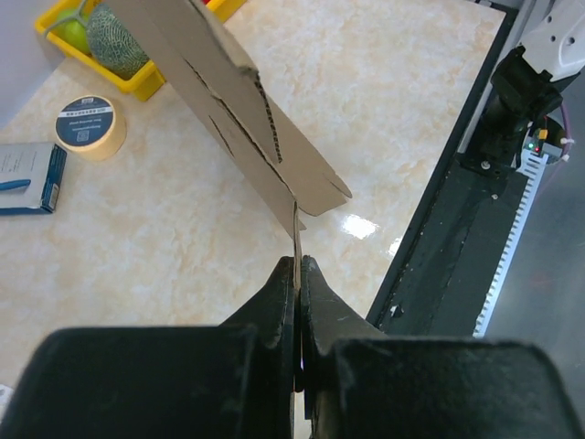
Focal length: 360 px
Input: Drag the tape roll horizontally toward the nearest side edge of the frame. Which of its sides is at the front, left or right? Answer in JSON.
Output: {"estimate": "left"}
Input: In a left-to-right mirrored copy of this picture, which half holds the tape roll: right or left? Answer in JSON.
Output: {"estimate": "right"}
